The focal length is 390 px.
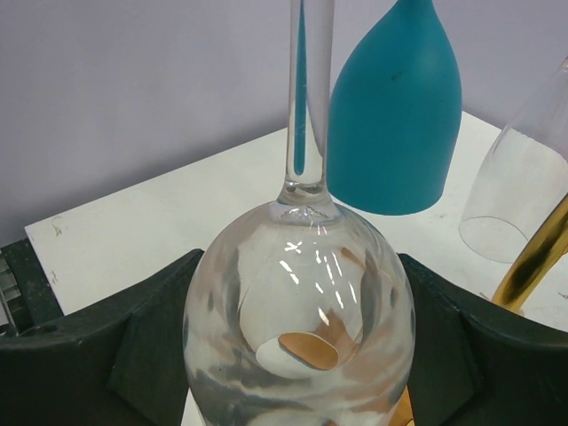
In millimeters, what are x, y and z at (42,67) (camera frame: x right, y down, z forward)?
(-240, -145, 394)

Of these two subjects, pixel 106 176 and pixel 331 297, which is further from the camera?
pixel 106 176

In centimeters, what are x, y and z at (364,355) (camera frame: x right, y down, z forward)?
(1.9, 3.3, 8.9)

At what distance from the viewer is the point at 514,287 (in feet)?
0.43

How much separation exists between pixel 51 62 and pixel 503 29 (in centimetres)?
64.0

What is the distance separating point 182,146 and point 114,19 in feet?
0.59

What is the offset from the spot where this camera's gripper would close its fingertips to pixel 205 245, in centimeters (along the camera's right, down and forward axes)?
(-9.4, 1.9, 29.3)

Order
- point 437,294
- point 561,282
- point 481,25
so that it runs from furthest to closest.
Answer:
point 481,25 > point 561,282 > point 437,294

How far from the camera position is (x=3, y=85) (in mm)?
384

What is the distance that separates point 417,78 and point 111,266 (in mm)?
363

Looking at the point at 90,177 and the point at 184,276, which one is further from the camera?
the point at 90,177

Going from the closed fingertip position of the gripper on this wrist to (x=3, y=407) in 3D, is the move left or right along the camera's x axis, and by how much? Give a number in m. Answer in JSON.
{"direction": "left", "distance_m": 0.044}

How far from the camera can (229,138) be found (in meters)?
0.59

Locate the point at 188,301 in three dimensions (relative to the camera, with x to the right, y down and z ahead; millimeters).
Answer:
(-27, 25, 113)

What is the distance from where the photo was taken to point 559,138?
21.3 cm

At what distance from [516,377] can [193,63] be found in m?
0.50

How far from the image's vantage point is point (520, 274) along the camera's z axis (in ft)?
0.42

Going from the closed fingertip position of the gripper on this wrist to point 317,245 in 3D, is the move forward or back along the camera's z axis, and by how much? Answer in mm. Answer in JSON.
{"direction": "back", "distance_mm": 55}

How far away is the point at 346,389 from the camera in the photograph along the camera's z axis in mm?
87

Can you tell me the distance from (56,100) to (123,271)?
19.4 cm

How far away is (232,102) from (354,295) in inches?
19.98

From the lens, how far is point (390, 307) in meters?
0.09

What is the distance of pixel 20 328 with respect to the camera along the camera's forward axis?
0.38m

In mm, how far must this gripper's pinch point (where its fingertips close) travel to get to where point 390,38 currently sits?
118

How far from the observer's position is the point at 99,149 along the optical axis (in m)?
0.48

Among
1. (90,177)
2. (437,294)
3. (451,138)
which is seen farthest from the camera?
(90,177)

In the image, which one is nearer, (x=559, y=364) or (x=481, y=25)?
(x=559, y=364)
